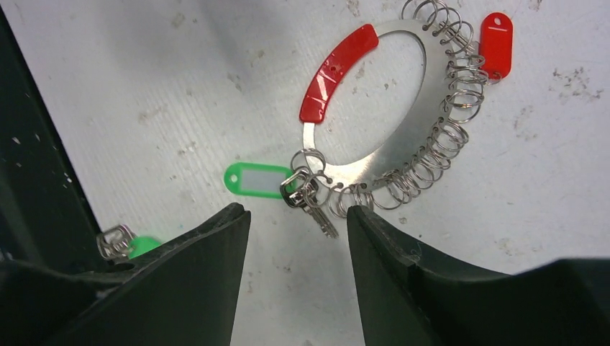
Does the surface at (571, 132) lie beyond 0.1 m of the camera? yep
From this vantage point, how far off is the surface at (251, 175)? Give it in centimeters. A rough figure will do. approx. 22 cm
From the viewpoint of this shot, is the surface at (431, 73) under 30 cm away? yep
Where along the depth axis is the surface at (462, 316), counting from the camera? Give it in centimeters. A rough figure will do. approx. 5 cm
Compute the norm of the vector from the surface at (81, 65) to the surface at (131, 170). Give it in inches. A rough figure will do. approx. 3 in
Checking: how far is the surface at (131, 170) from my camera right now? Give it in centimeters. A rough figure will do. approx. 22 cm
